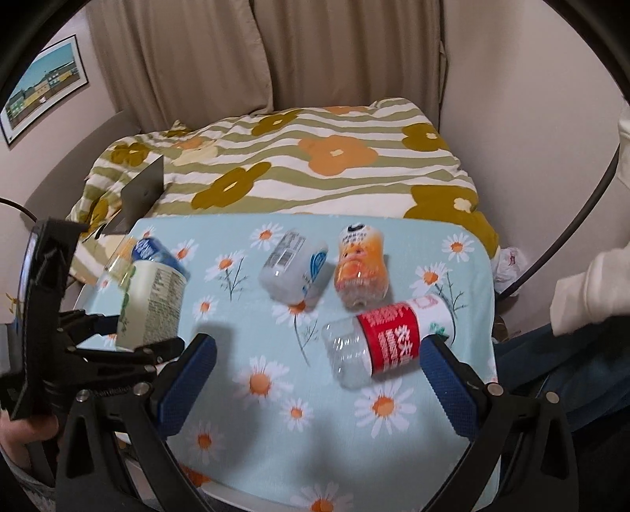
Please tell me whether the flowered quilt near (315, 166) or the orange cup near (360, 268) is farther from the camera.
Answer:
The flowered quilt is the farther one.
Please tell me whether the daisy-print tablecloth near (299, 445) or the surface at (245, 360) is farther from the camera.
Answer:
The surface at (245, 360) is the farther one.
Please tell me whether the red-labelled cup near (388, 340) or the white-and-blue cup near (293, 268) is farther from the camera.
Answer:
The white-and-blue cup is the farther one.
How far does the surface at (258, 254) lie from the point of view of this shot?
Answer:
About 35 cm from the camera.
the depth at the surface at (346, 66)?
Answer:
Estimated at 103 cm.
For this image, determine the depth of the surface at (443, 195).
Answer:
I'd estimate 48 cm.
